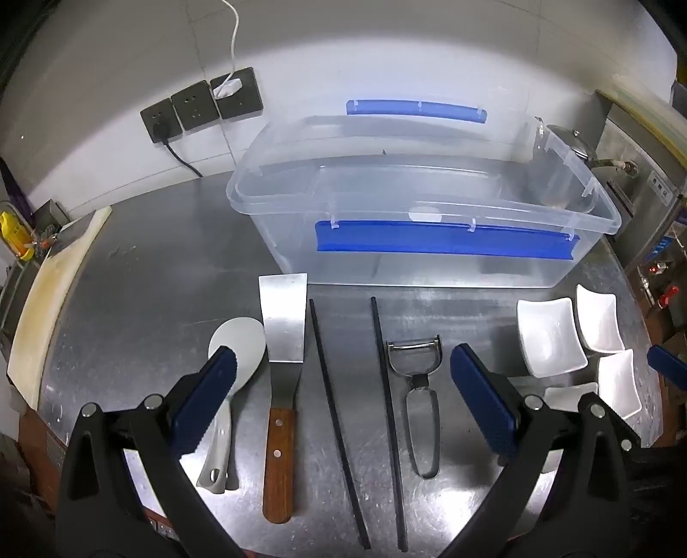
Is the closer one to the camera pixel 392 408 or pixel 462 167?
pixel 392 408

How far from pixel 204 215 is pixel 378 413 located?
43.7cm

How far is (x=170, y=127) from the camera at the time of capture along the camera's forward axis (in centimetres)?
38.8

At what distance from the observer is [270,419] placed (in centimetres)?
22.9

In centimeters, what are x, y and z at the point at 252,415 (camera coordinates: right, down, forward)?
(-9.6, 14.5, 24.5)

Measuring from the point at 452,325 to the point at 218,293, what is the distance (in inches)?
12.29

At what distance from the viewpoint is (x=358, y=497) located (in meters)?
0.192

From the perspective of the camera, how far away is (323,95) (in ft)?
1.166

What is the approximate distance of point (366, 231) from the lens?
223 mm

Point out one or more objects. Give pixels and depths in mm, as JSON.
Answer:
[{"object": "table", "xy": [150, 266], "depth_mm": 370}]

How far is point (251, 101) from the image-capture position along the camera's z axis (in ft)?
1.189

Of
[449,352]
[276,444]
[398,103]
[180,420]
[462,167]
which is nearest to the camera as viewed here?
[180,420]

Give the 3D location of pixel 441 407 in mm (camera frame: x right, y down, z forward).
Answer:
(106, 137, 246)

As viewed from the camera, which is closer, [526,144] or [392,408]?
[392,408]

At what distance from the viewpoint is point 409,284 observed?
0.329m

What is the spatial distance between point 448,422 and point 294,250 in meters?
0.249

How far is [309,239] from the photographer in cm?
25.4

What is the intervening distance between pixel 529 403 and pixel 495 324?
0.900 feet
